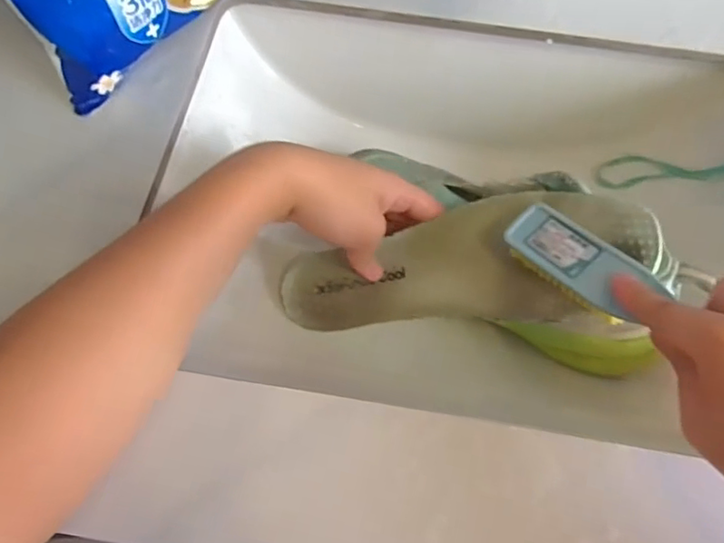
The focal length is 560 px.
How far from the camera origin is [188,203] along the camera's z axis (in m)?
0.308

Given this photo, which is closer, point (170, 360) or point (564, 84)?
point (170, 360)

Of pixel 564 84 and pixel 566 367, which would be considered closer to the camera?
pixel 566 367

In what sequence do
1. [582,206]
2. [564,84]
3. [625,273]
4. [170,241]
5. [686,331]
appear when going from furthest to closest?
[564,84]
[582,206]
[625,273]
[170,241]
[686,331]

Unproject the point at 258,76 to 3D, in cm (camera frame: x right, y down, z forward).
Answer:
(-8.7, -16.3, 46.9)

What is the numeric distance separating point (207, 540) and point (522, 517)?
0.159 metres

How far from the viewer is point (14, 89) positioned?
406 mm

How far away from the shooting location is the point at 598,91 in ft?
1.718

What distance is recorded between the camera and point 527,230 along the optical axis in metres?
0.374

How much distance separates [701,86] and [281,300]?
1.305 ft

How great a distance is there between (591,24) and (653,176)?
0.144 meters

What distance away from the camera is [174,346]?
0.304m

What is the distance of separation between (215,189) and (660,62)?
39.8 centimetres

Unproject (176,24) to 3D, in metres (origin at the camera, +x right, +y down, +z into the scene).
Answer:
(-0.135, -0.179, 0.408)

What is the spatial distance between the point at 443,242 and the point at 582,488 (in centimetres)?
19.4

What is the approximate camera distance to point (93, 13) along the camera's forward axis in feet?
1.155

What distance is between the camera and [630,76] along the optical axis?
1.661ft

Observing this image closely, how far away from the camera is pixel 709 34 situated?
0.428 meters

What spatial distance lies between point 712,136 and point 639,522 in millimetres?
354

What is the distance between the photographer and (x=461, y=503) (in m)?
0.290

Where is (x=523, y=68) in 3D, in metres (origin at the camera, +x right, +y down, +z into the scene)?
(0.154, -0.194, 0.537)

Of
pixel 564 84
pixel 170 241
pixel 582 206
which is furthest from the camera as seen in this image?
pixel 564 84

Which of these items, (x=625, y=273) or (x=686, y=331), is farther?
(x=625, y=273)
